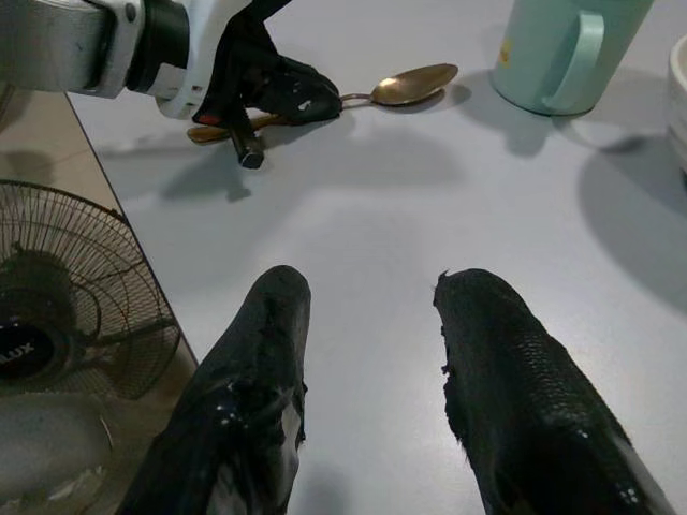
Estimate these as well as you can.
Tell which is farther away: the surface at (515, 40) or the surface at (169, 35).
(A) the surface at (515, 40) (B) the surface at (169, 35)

A

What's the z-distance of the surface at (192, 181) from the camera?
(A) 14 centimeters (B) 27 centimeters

B

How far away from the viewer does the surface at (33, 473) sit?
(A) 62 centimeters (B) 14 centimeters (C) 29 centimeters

C

